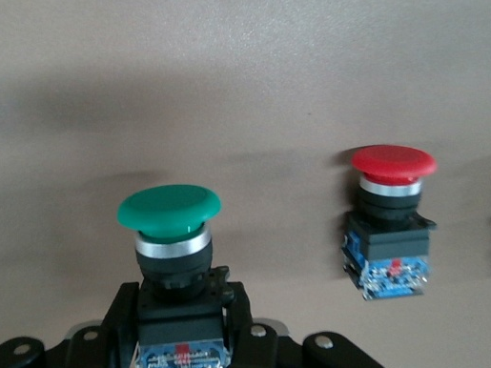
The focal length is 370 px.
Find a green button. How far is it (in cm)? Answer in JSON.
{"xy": [167, 213], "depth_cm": 13.2}
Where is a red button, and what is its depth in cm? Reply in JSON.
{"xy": [387, 165], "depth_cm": 17.2}
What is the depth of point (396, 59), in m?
0.184
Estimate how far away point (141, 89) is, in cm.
18.2
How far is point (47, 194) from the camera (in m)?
0.195
